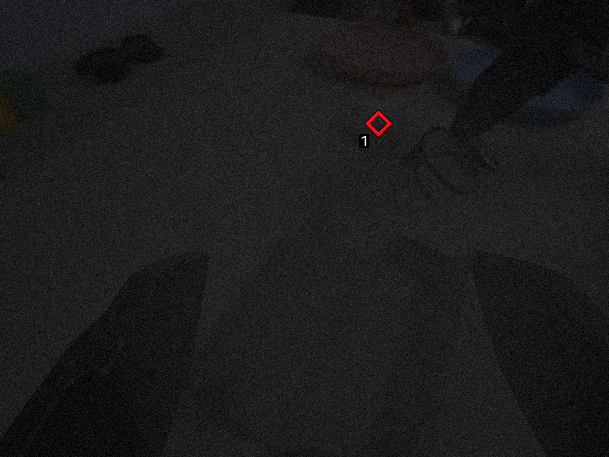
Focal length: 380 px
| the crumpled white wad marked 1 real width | 4.9 cm |
